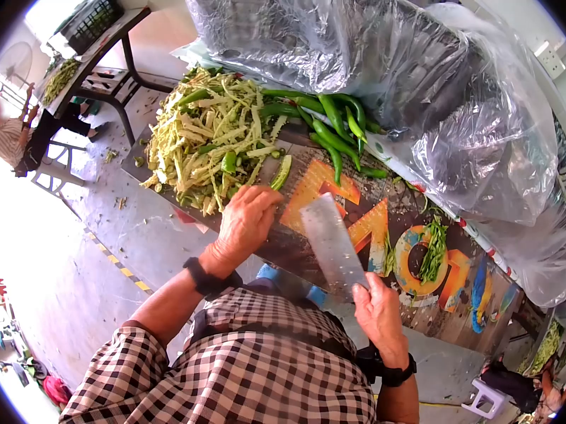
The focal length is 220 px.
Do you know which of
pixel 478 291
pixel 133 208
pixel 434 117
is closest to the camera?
pixel 434 117

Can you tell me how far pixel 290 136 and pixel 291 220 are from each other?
0.534 feet

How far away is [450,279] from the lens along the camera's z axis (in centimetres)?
36.1

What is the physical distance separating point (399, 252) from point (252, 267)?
89.2 cm

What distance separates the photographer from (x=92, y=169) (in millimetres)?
1209

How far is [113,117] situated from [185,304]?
187.3cm

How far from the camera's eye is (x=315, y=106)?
0.372 meters

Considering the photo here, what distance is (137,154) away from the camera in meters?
0.398

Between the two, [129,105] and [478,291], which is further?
[129,105]

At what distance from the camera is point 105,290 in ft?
3.429

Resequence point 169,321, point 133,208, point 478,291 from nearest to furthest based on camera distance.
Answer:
point 169,321 < point 478,291 < point 133,208

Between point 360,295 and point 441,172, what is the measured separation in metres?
0.241

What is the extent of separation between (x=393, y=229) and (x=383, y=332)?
0.207 metres

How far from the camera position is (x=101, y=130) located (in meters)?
1.230

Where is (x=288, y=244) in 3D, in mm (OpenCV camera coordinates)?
(10, 55, 373)

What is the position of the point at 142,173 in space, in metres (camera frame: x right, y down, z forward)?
(-0.304, -0.086, 0.394)

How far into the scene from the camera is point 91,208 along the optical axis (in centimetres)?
114.5

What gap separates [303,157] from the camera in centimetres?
39.7

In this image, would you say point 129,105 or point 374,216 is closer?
point 374,216

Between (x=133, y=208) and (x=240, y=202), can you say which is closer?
(x=240, y=202)

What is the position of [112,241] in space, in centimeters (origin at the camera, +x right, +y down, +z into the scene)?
(-112.0, 17.9, 109.5)

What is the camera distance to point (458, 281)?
36.1 cm

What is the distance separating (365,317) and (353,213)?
0.187m
